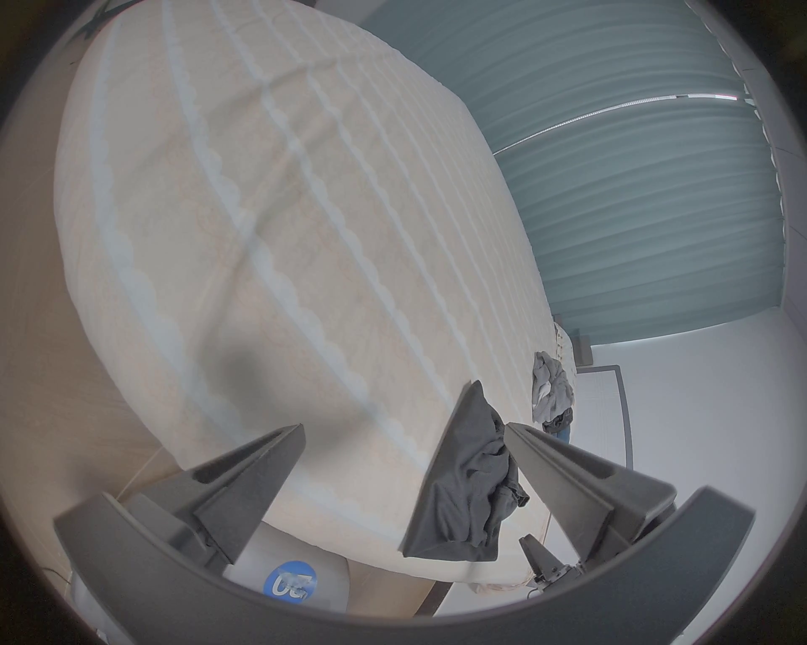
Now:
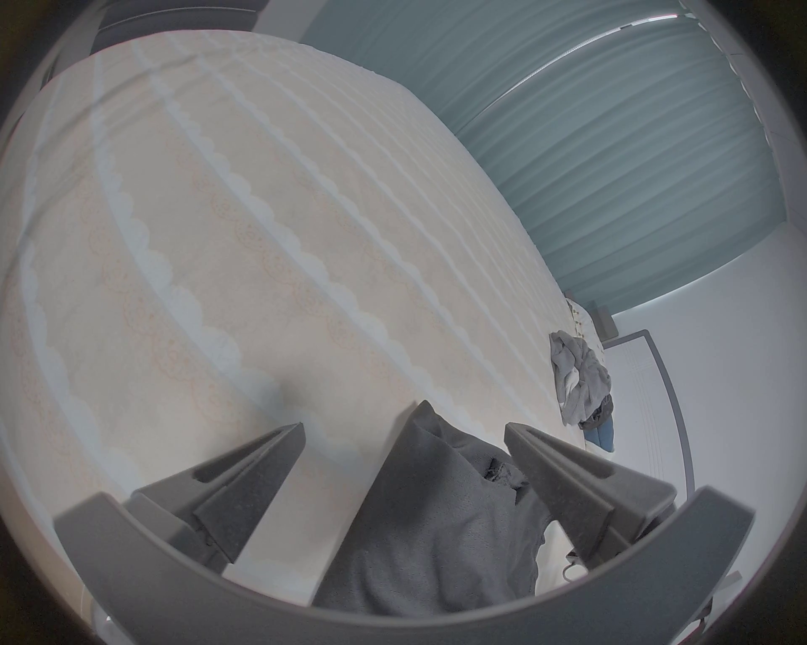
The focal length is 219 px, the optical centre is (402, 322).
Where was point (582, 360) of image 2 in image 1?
[555, 377]
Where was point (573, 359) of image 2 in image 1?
[548, 375]
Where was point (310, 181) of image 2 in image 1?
[436, 241]
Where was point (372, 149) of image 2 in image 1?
[457, 203]
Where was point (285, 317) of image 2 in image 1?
[435, 331]
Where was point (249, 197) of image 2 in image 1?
[416, 253]
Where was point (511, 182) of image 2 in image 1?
[532, 209]
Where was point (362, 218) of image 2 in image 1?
[457, 269]
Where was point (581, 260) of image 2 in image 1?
[576, 292]
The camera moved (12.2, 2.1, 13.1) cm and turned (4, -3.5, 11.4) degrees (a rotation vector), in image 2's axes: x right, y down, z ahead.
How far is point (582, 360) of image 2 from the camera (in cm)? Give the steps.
Same point in image 1: (555, 377)
Lens distortion: too large to triangulate
Estimated depth: about 44.6 cm
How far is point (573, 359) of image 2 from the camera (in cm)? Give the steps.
Same point in image 1: (548, 375)
Lens distortion: too large to triangulate
Estimated depth: about 44.5 cm
